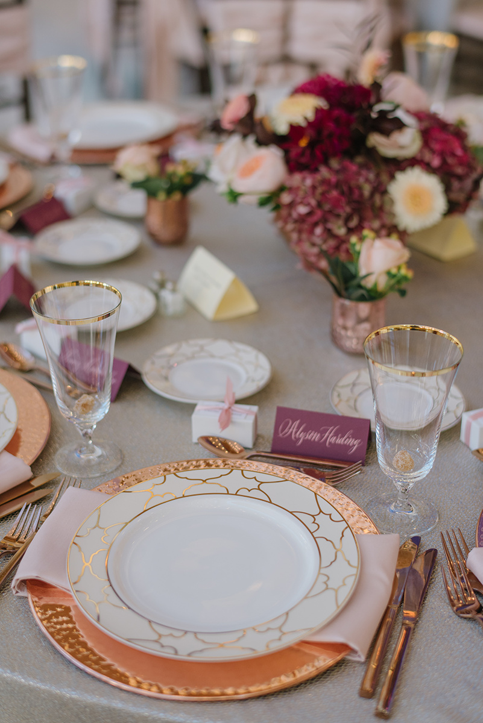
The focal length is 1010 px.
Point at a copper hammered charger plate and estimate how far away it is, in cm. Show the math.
Position in the image: (186, 672)
Endpoints: (62, 652), (374, 531)
Apparent size = √((374 − 62)² + (652 − 531)²) = 335 px
Actual size ≈ 28.7 cm
Distance = focal length × actual size ÷ apparent size = 1010 × 28.7 ÷ 335 = 86.5 cm
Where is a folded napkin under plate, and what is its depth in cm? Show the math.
Position in the image: (336, 630)
Endpoints: (35, 541), (388, 599)
Apparent size = √((388 − 35)² + (599 − 541)²) = 358 px
Actual size ≈ 32.8 cm
Distance = focal length × actual size ÷ apparent size = 1010 × 32.8 ÷ 358 = 92.5 cm
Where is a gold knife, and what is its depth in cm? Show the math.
Position in the image: (407, 625)
Endpoints: (381, 716), (430, 549)
Apparent size = √((430 − 381)² + (716 − 549)²) = 174 px
Actual size ≈ 15.9 cm
Distance = focal length × actual size ÷ apparent size = 1010 × 15.9 ÷ 174 = 92.3 cm
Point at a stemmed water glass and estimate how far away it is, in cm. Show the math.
Position in the image: (409, 417)
Endpoints: (401, 535), (414, 326)
Apparent size = √((414 − 401)² + (535 − 326)²) = 209 px
Actual size ≈ 21.0 cm
Distance = focal length × actual size ÷ apparent size = 1010 × 21.0 ÷ 209 = 101.5 cm
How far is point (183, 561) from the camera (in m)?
0.948
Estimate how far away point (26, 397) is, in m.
1.217
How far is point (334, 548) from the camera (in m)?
0.934
